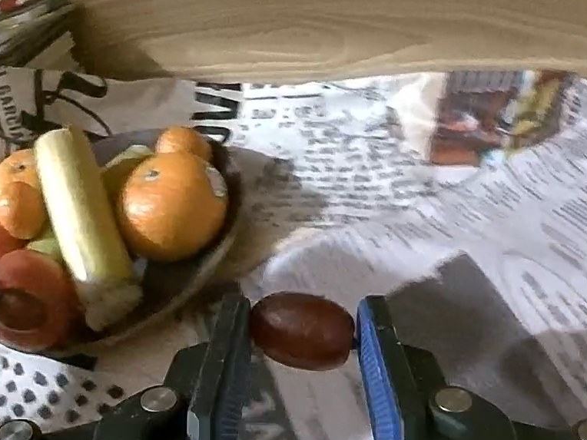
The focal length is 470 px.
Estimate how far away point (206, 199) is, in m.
0.241
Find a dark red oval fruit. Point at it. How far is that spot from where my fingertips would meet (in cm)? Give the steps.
Where the fingertips would meet: pixel (304, 324), depth: about 12.9 cm
Dark red oval fruit: pixel (297, 329), depth: about 11.4 cm
Forward = object depth - fingertip depth = 11.4 - 12.9 = -1.5 cm
Right of the fingertips: about -0.2 cm
Down from the fingertips: about -0.3 cm
Total distance = sqrt(forward^2 + right^2 + down^2) = sqrt((-1.5)^2 + (-0.2)^2 + (-0.3)^2) = 1.5 cm
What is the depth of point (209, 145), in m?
0.304
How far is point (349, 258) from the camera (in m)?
0.245
